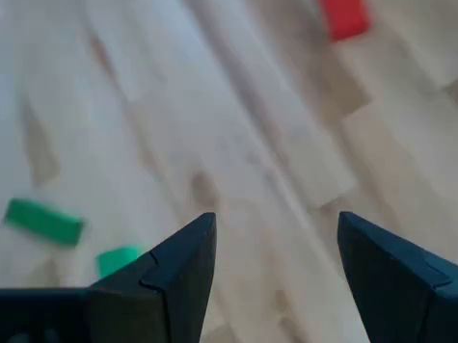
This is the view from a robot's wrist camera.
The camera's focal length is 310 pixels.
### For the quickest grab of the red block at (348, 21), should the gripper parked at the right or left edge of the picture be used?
Right

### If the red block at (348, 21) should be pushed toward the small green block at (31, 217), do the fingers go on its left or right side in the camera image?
Right

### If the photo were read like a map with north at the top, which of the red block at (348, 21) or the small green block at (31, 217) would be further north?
The red block

